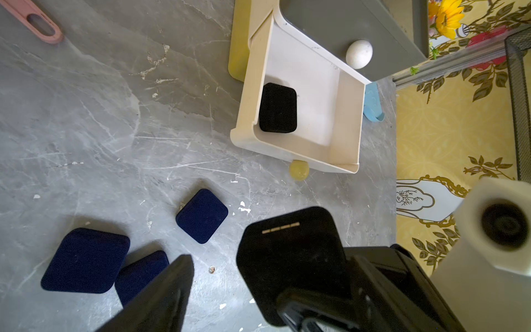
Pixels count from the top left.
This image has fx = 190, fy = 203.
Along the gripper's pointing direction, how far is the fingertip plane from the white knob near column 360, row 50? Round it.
7 inches.
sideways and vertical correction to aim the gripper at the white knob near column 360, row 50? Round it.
Right 4 inches, up 4 inches.
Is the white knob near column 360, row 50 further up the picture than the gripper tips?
Yes.
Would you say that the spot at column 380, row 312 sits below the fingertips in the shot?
Yes.
